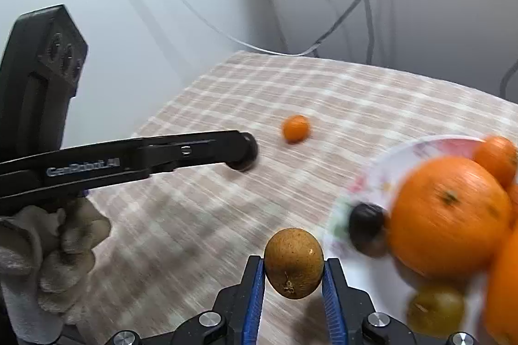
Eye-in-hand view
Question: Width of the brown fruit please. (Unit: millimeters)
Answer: 25

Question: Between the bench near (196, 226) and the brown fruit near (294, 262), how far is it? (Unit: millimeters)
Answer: 152

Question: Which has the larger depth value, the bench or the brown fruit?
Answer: bench

